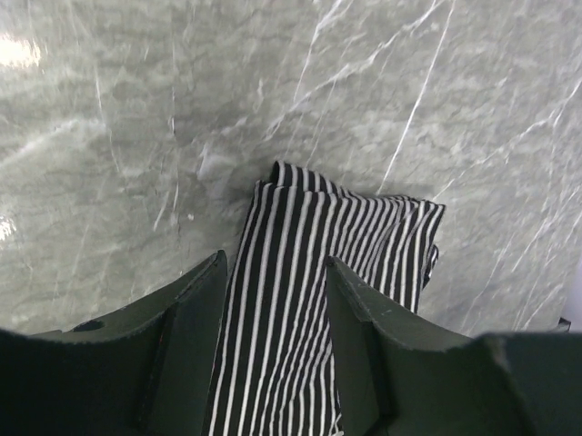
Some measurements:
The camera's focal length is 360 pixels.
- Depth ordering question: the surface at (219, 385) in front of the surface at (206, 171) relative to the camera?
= No.
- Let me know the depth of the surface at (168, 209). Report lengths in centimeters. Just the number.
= 21.2
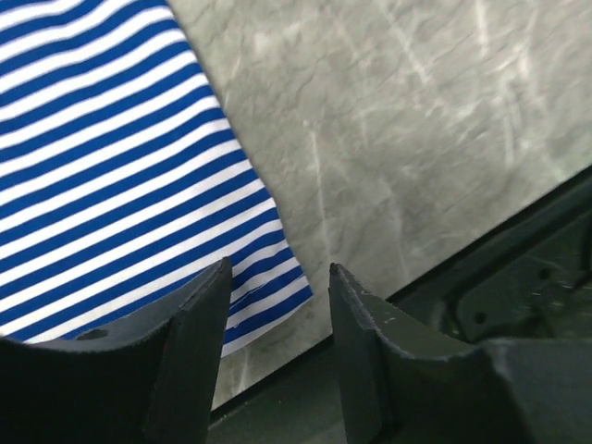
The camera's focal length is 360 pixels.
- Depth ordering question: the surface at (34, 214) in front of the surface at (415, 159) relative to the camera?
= Yes.
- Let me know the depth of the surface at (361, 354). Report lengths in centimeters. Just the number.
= 7.5
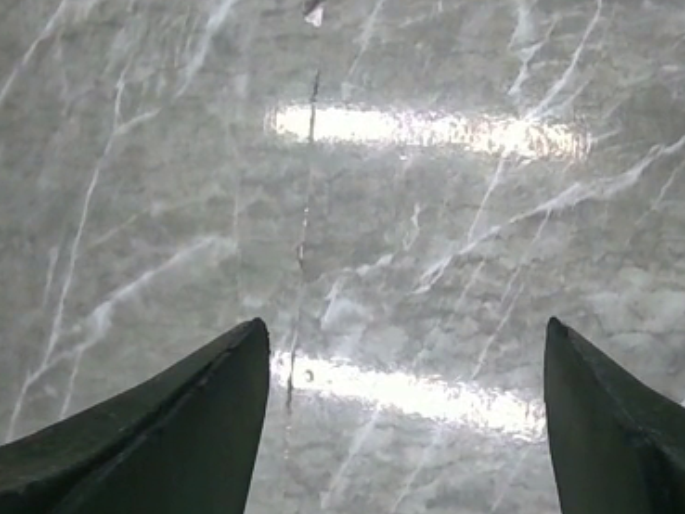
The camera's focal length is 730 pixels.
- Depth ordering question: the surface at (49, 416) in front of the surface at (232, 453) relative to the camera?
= No.
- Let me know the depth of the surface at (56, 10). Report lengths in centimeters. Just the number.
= 38.8
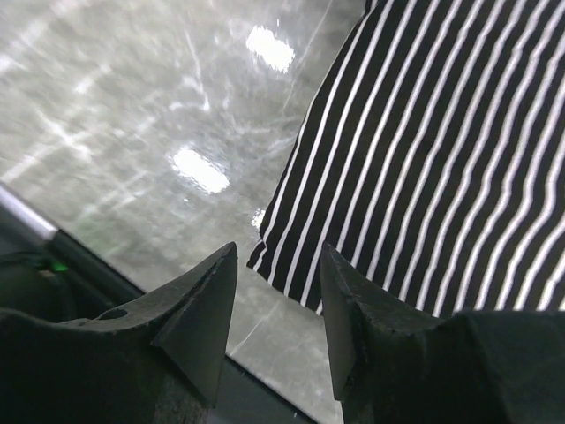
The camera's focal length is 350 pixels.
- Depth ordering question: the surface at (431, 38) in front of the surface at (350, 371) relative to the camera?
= No.
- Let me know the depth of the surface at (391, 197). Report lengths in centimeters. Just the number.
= 19.4
